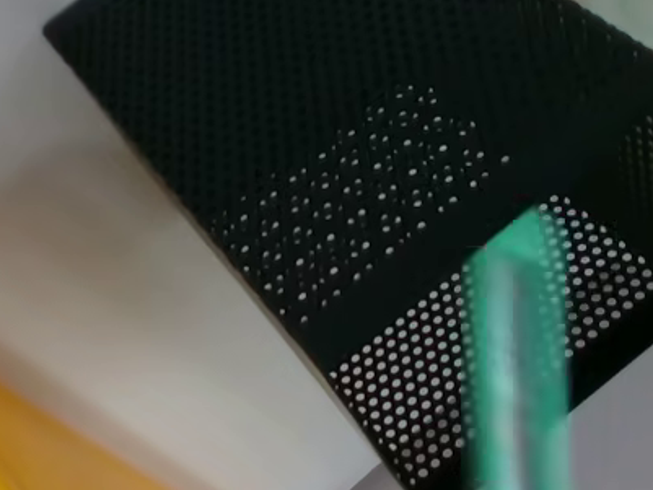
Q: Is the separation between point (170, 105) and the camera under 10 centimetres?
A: Nope
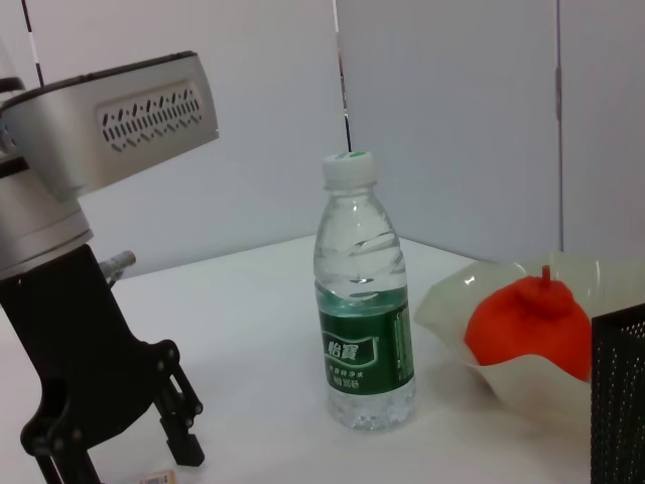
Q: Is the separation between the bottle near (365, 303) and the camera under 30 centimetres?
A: Nope
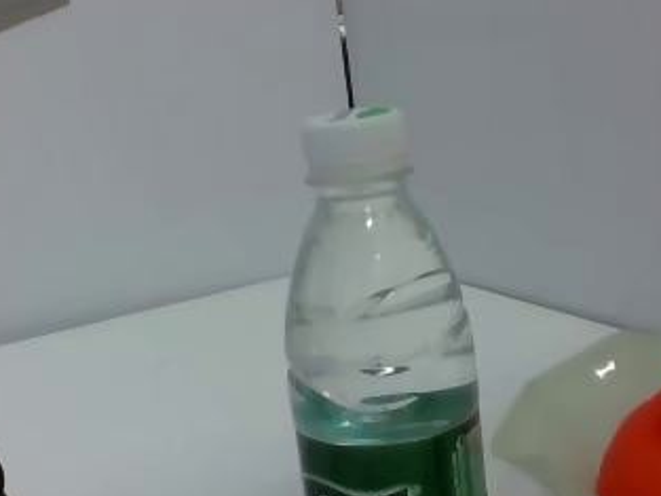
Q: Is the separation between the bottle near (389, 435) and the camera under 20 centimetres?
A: Nope
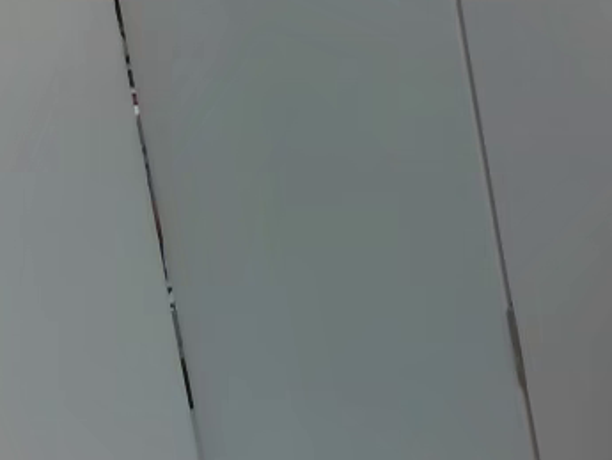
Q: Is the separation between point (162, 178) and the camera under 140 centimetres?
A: Yep
